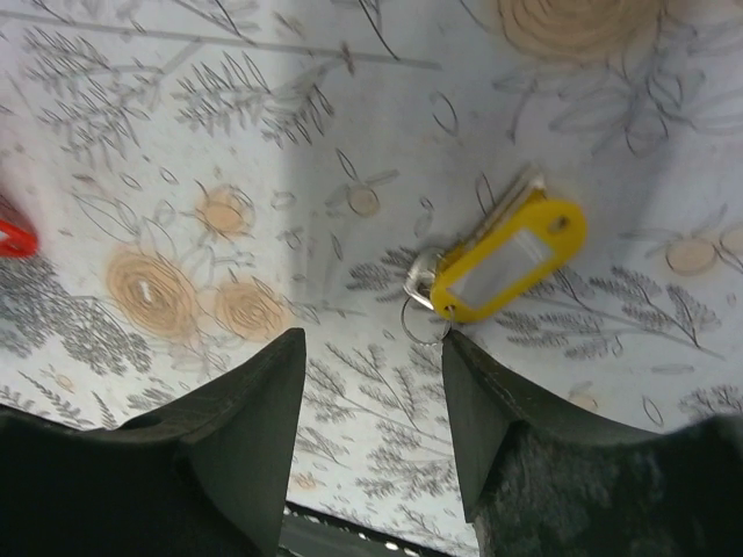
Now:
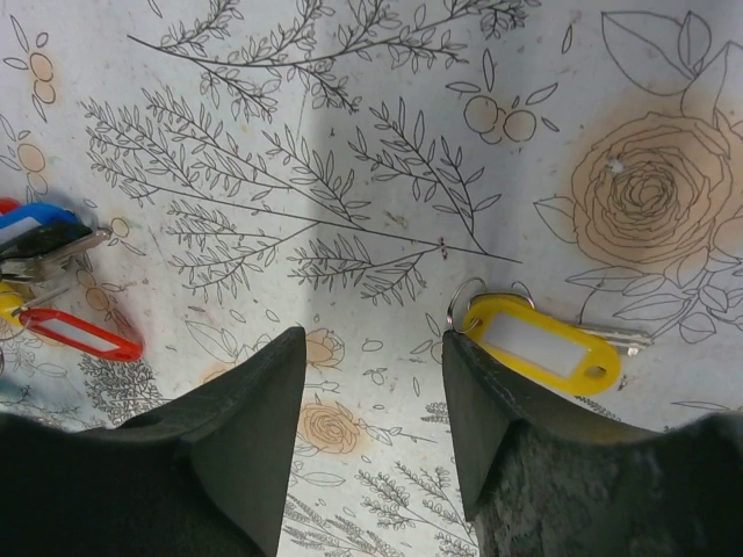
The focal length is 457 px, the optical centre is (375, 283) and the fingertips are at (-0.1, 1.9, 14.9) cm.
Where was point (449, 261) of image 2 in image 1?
[357, 75]
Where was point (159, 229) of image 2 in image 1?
[19, 73]
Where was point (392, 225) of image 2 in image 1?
[285, 32]
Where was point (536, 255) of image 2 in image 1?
[456, 54]
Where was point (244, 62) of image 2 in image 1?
out of view
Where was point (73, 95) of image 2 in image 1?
out of view
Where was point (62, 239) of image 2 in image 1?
out of view
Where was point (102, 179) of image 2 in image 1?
out of view
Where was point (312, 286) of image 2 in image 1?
[207, 130]
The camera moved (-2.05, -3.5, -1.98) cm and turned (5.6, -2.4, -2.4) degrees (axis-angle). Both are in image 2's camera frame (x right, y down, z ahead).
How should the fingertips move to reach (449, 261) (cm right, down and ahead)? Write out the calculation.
In image 1: (357, 75)
Lens distortion: small
Corrected for the turn = (357, 75) rotated by (-5.6, 2.4, 2.4) degrees = (384, 127)
Shift in y = 127 - 261 = -134 px
Pixels from centre = 127 - 283 = -156 px
Depth = (focal length * move down - pixels from centre * move ahead) / shift = (457 * (-3.5) - (-156) * (-1.98)) / (-134) = (-1599.5 - 308.88) / (-134) = -1908.38 / (-134) = 14.2 cm
Right of the camera = (x - centre x) * depth / focal length = (449 - 375) * 14.2 / 457 = 2.3 cm
Down from the camera = (y - centre y) * depth / focal length = (261 - 283) * 14.2 / 457 = -0.7 cm
From the fingertips = (right, down, depth) - fingertips = (2.3, -0.7, 14.2) - (-0.1, 1.9, 14.9) = (2.4, -2.6, -0.7) cm
Is that point where the fingertips would close? no
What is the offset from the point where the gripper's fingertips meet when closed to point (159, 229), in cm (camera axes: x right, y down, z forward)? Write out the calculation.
In image 1: (19, 73)
Lens distortion: small
Corrected for the turn = (19, 73) rotated by (-5.6, 2.4, 2.4) degrees = (69, 117)
Shift in y = 117 - 229 = -112 px
Pixels from centre = 117 - 283 = -166 px
Depth = (focal length * move down - pixels from centre * move ahead) / shift = (457 * (-3.5) - (-166) * (-1.98)) / (-112) = (-1599.5 - 328.68) / (-112) = -1928.18 / (-112) = 17.2 cm
Right of the camera = (x - centre x) * depth / focal length = (159 - 375) * 17.2 / 457 = -8.1 cm
Down from the camera = (y - centre y) * depth / focal length = (229 - 283) * 17.2 / 457 = -2.0 cm
From the fingertips = (right, down, depth) - fingertips = (-8.1, -2.0, 17.2) - (-0.1, 1.9, 14.9) = (-8.0, -3.9, 2.3) cm
Is that point where the fingertips would close? no
